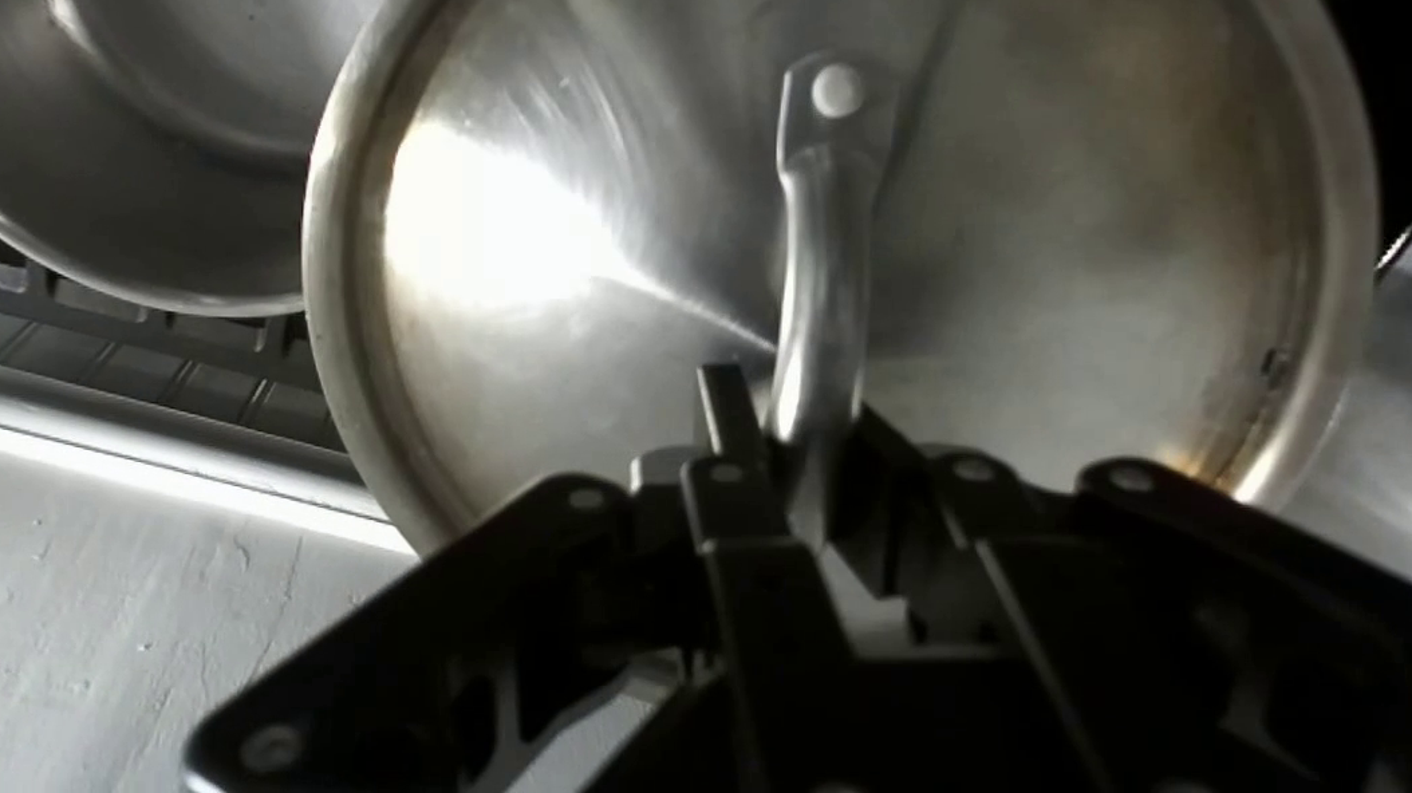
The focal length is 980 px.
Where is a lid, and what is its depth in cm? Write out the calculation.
Location: (1123, 214)
Endpoints: (308, 201), (1365, 136)
Size in the image = sqrt((1365 - 308)^2 + (201 - 136)^2) = 1059 px
Actual size ≈ 18.7 cm
Distance = focal length * actual size / size in the image = 980 * 18.7 / 1059 = 17.3 cm
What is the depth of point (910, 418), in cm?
17.9
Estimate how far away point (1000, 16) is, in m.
0.165
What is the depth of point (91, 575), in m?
0.449
